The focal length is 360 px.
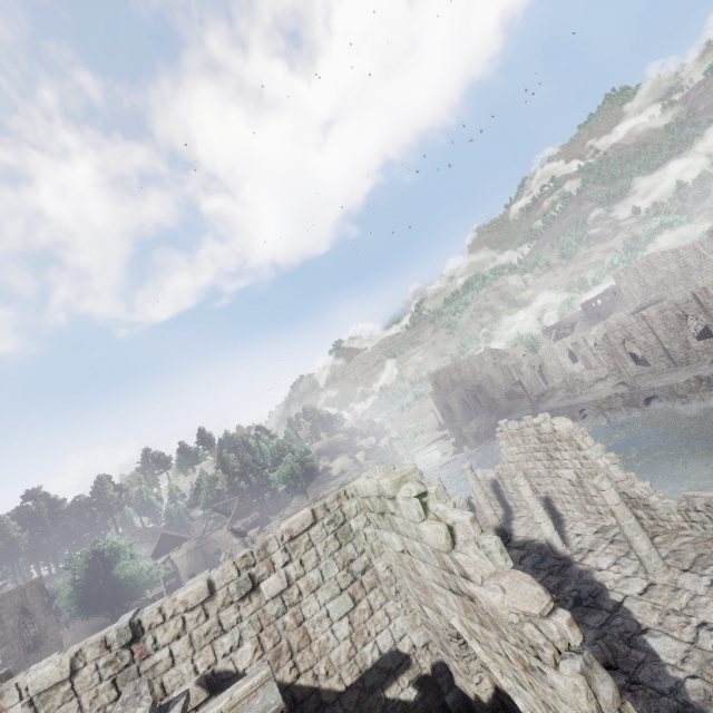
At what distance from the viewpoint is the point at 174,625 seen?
742 cm

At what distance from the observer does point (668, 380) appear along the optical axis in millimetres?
33875

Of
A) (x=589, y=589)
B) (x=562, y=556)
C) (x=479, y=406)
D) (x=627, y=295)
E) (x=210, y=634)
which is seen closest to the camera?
(x=210, y=634)

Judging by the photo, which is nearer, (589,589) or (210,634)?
(210,634)

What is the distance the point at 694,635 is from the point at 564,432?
7111mm

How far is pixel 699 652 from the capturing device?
27.6ft

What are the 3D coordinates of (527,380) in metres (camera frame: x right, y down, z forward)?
(30.19, 4.23, 62.94)

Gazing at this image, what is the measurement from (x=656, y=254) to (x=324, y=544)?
65017 millimetres

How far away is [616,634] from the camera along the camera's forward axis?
9828 millimetres

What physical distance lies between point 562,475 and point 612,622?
6269mm

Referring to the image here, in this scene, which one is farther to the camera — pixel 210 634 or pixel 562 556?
pixel 562 556

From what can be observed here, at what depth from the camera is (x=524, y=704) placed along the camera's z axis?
17.9 ft

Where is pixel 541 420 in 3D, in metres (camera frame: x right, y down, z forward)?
(8.31, 2.87, 15.97)

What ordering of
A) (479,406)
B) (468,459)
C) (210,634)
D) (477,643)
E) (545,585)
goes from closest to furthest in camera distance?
1. (477,643)
2. (210,634)
3. (545,585)
4. (468,459)
5. (479,406)

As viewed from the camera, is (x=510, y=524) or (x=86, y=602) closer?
(x=510, y=524)

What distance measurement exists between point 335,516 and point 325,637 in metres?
2.55

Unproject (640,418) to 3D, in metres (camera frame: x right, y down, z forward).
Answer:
(26.64, 5.81, 33.50)

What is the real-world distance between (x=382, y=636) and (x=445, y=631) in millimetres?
2055

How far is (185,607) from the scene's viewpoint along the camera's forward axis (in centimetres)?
751

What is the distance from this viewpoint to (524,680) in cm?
519

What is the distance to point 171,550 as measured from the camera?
53.1m

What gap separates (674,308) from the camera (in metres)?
35.1

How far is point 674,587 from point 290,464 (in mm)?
60575
